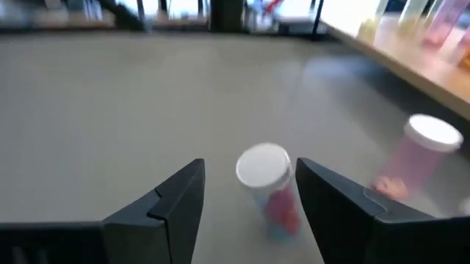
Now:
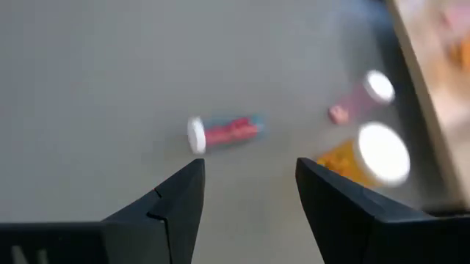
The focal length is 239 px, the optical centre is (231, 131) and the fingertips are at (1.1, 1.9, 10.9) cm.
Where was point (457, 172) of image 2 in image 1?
out of view
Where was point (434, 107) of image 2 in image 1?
out of view
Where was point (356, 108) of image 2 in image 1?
[412, 172]
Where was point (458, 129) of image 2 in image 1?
out of view
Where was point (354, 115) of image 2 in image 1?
[414, 184]
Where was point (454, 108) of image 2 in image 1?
out of view
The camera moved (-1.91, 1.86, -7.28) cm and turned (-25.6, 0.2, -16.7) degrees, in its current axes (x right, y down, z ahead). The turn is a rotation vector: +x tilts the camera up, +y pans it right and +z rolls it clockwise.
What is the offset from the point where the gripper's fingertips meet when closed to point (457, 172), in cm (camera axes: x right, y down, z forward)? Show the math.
Same point in image 1: out of view, so can't triangulate
Estimated depth ~ 21.4 cm
Right of the camera ~ 20.6 cm
Down from the camera ~ 3.7 cm
From the fingertips = (right, down, depth) - fingertips = (20.6, 3.7, 21.4) - (1.1, 1.9, 10.9) = (19.5, 1.8, 10.5) cm
Between the fingers? no
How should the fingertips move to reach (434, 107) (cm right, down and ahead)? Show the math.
Same point in image 1: out of view, so can't triangulate
Estimated depth ~ 24.1 cm
Right of the camera ~ 20.8 cm
Down from the camera ~ -2.5 cm
From the fingertips = (right, down, depth) - fingertips = (20.8, -2.5, 24.1) - (1.1, 1.9, 10.9) = (19.7, -4.4, 13.2) cm
Between the fingers? no
